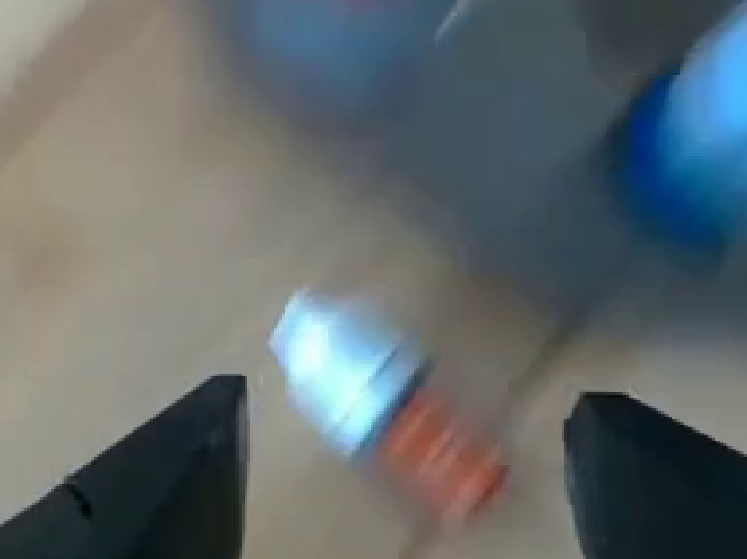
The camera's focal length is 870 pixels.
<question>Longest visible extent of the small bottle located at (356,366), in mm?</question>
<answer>55 millimeters</answer>
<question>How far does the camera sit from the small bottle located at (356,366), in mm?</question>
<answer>172 millimeters</answer>
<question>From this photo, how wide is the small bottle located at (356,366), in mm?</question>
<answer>25 millimeters</answer>
